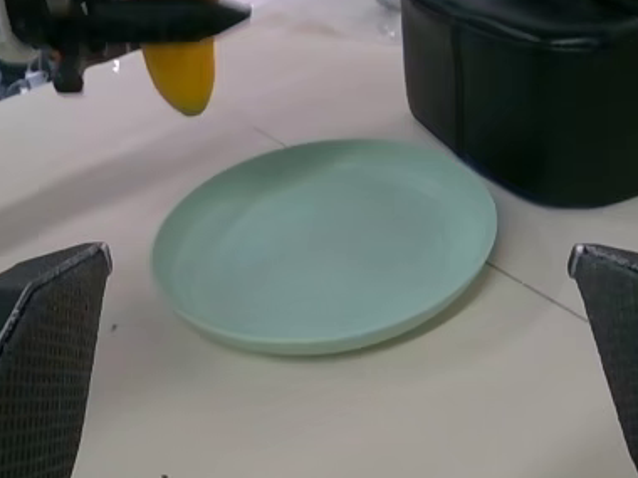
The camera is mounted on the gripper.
Is pixel <633, 406> nearer to the point the photo was taken from than pixel <277, 396>? (yes/no)
Answer: Yes.
Tell me: pixel <363, 311> or pixel <83, 309>, which is nearer the camera? Reply in plain English.
Answer: Pixel <83, 309> is nearer the lens.
Can you tell me whether pixel <146, 173> or pixel <202, 327> is closer to the camera? Reply in plain English.
Answer: Pixel <202, 327>, I think.
Determine whether pixel <20, 223> is located at a distance greater than 36 centimeters from the camera. (yes/no)
Answer: Yes.
Pixel <20, 223> to pixel <146, 173>, how far? A rough figure will do. Reply in plain English.
Answer: Estimated: 10 centimeters.
